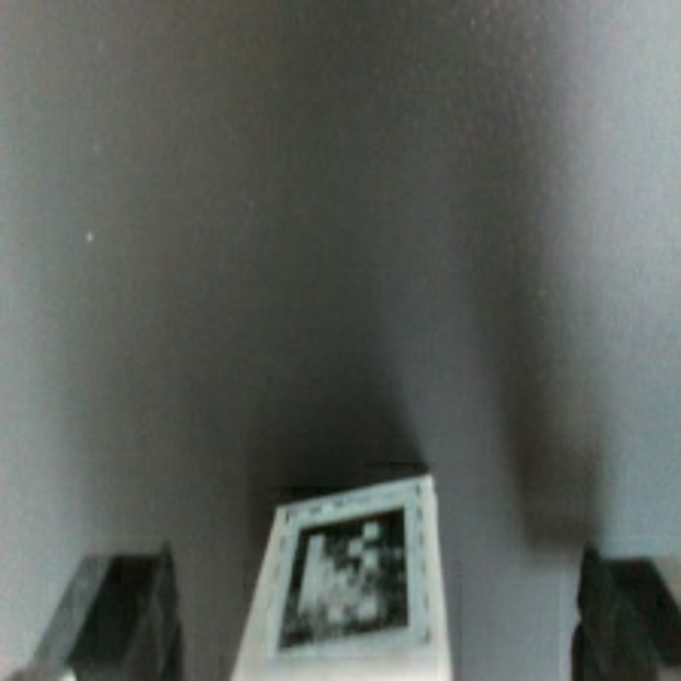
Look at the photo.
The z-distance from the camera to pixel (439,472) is 0.09 meters.
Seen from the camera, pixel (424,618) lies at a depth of 0.07 meters.
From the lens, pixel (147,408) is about 0.09 meters away.
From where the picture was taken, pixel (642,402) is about 0.08 meters away.
